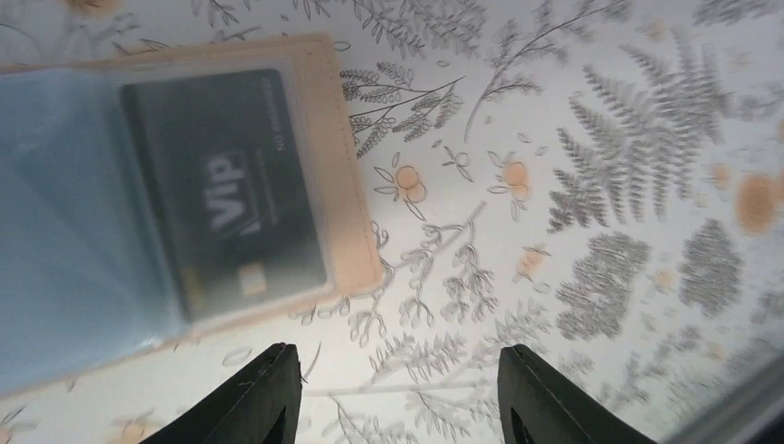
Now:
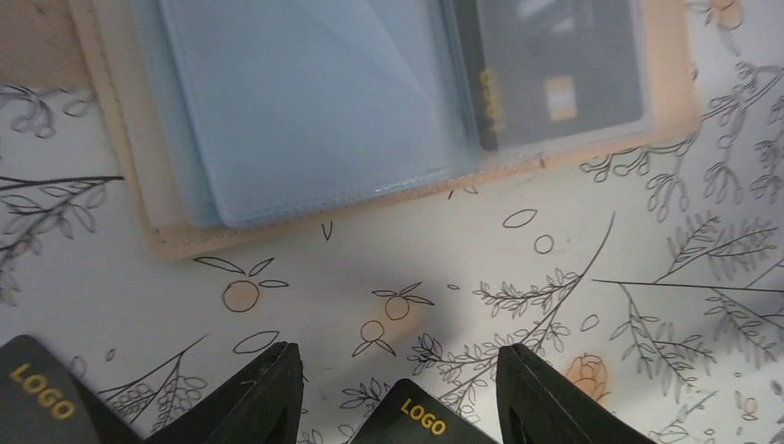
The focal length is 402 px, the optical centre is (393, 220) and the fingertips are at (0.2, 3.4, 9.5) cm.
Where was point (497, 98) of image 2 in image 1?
[195, 287]
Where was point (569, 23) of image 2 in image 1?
[257, 225]
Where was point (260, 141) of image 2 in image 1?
out of view
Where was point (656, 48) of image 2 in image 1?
[338, 231]
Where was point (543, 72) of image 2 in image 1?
[236, 263]
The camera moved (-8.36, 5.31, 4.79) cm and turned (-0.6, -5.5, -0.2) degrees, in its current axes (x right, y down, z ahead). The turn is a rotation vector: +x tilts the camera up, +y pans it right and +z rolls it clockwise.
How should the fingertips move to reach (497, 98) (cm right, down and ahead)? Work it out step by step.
In image 1: (195, 287)
Lens distortion: small
Without the rotation = (195, 287) rotated by (0.6, 5.5, 0.2) degrees = (241, 279)
Parallax in x = 241 - 497 = -256 px
Pixels from centre = 241 - 393 = -152 px
Depth = (focal length · move right - pixels from centre · move ahead) / parallax = (402 · (-8.36) - (-152) · 4.79) / (-256) = (-3360.72 - (-728.08)) / (-256) = -2632.64 / (-256) = 10.3 cm
Right of the camera = (x - centre x) · depth / focal length = (497 - 393) · 10.3 / 402 = 2.7 cm
Down from the camera = (y - centre y) · depth / focal length = (98 - 220) · 10.3 / 402 = -3.1 cm
Offset = (right, down, depth) - fingertips = (2.7, -3.1, 10.3) - (0.2, 3.4, 9.5) = (2.5, -6.5, 0.8) cm
Between the fingers? no
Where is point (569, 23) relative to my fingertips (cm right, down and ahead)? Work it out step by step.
In image 1: (257, 225)
Lens distortion: small
Without the rotation = (257, 225) rotated by (0.6, 5.5, 0.2) degrees = (299, 220)
Parallax in x = 299 - 569 = -270 px
Pixels from centre = 299 - 393 = -94 px
Depth = (focal length · move right - pixels from centre · move ahead) / parallax = (402 · (-8.36) - (-94) · 4.79) / (-270) = (-3360.72 - (-450.26)) / (-270) = -2910.46 / (-270) = 10.8 cm
Right of the camera = (x - centre x) · depth / focal length = (569 - 393) · 10.8 / 402 = 4.7 cm
Down from the camera = (y - centre y) · depth / focal length = (23 - 220) · 10.8 / 402 = -5.3 cm
Offset = (right, down, depth) - fingertips = (4.7, -5.3, 10.8) - (0.2, 3.4, 9.5) = (4.5, -8.7, 1.3) cm
Between the fingers? no
